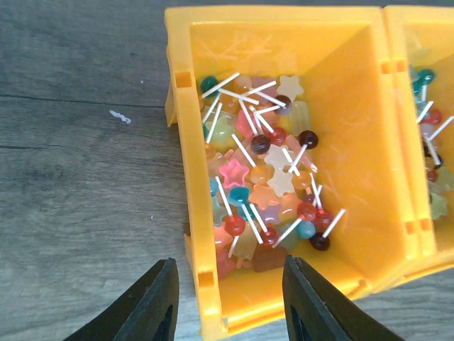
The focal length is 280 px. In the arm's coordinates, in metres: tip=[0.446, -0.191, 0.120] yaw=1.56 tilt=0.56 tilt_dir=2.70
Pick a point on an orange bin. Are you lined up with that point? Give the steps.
Orange bin: at (335, 46)
Spot straight below the gripper: (214, 255)
Gap right in the image ≈ 0.081 m
Gap up in the image ≈ 0.119 m
Image right, in the arm's axes = (cos(yaw), sin(yaw)) = (cos(1.56), sin(1.56)) = (0.011, 1.000)
Image up, in the arm's axes = (-sin(yaw), cos(yaw)) = (-1.000, 0.011)
Move = gap right × image right + gap up × image up = 0.081 × (0.011, 1.000) + 0.119 × (-1.000, 0.011) = (-0.118, 0.082) m
Target = tip + move = (0.446, -0.191) + (-0.118, 0.082) = (0.328, -0.109) m
Distance to move = √((-0.118)² + 0.082²) = 0.144 m
Lined up (within 0.02 m)? 0.144 ≥ 0.02, so no
